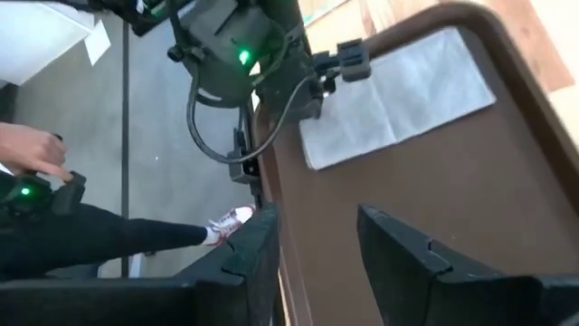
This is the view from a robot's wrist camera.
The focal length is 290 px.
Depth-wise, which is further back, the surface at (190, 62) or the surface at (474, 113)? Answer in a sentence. I think the surface at (474, 113).
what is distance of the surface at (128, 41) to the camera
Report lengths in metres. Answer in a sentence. I'd estimate 2.367 metres.
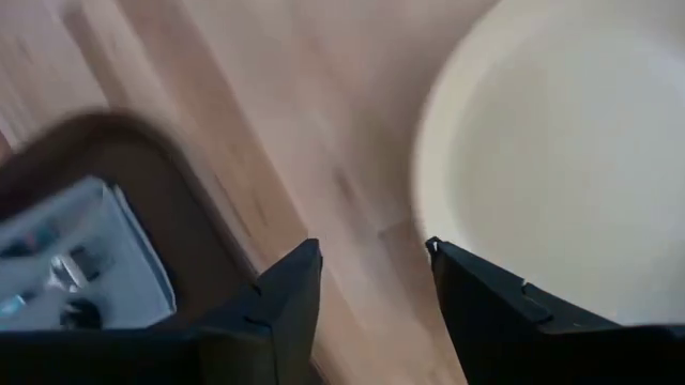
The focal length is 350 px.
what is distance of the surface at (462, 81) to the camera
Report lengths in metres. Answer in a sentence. I'd estimate 0.239 metres.
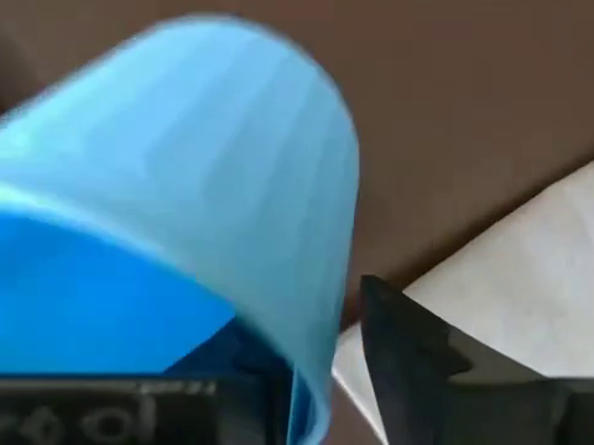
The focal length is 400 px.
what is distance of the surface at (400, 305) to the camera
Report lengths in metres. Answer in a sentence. I'd estimate 0.086 metres.
